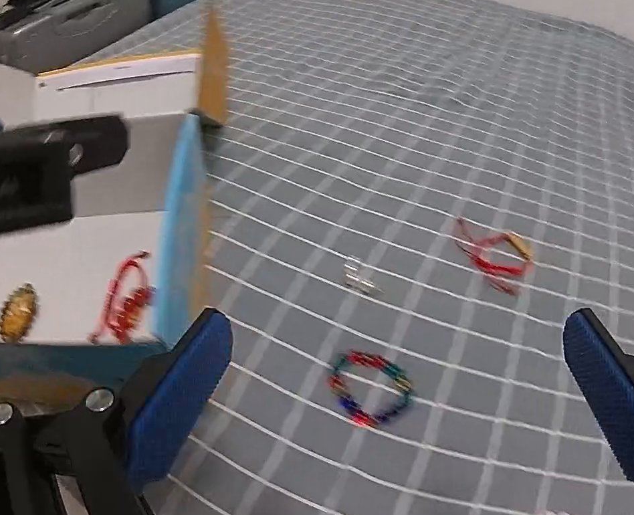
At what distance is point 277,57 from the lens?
0.761 m

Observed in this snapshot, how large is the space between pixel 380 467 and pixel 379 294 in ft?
0.518

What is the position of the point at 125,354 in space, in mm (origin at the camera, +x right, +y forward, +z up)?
(-118, 227, -61)

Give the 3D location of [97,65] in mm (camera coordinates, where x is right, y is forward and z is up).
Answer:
(-364, 534, 278)

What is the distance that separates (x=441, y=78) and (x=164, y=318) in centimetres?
68.1

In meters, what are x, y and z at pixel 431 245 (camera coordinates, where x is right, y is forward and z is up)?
(0.117, 0.413, 0.011)

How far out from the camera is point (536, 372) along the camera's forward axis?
30.8 centimetres

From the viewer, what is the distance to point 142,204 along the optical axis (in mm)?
435

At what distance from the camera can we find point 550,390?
295mm

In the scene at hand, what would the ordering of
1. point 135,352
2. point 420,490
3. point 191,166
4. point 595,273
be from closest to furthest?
1. point 135,352
2. point 420,490
3. point 191,166
4. point 595,273

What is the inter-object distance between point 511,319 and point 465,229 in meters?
0.123

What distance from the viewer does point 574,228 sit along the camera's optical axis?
428mm

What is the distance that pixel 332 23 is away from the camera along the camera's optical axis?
0.881m

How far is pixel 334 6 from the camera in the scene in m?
0.936

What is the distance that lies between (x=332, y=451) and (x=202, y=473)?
0.098 m

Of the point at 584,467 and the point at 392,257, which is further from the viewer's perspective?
the point at 392,257

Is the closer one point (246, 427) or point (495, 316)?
point (246, 427)

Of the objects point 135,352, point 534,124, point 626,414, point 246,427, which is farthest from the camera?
point 534,124

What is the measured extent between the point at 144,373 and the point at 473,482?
0.862ft

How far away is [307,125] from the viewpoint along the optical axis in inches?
22.78

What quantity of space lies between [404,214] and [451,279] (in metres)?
0.102

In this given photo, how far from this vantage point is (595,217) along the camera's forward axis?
44.0 centimetres

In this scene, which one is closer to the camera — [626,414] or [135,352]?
[626,414]
